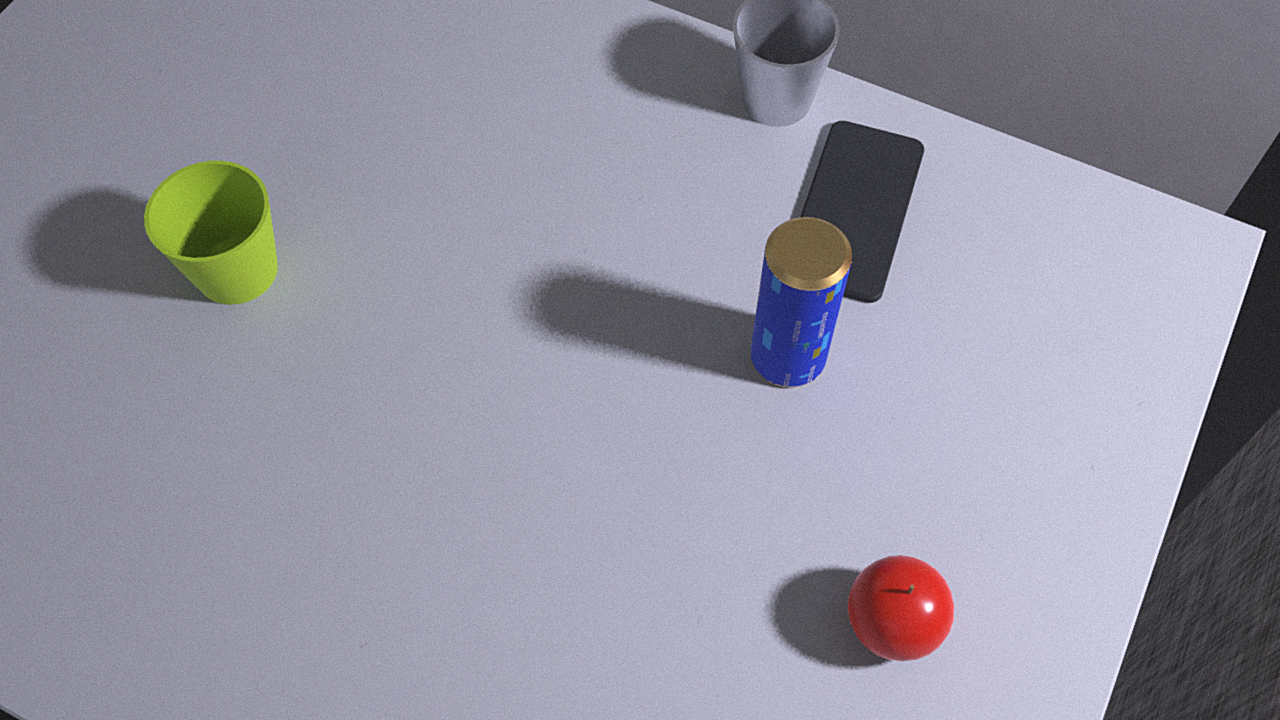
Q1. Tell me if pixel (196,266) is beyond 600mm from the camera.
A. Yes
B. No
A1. A

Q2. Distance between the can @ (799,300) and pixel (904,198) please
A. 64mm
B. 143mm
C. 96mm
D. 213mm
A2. D

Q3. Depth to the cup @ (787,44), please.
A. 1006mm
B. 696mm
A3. A

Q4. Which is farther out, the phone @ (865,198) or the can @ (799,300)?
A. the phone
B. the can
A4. A

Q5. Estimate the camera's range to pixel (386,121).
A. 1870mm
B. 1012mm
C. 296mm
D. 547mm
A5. B

